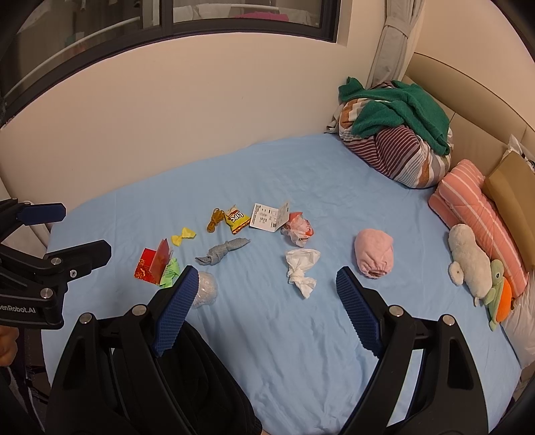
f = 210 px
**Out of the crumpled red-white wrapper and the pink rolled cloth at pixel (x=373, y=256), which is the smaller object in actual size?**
the crumpled red-white wrapper

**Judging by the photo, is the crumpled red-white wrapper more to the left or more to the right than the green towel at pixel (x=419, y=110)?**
left

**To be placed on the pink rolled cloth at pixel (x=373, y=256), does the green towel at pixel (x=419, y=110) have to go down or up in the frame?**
down

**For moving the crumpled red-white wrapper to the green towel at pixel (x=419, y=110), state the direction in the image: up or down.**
up

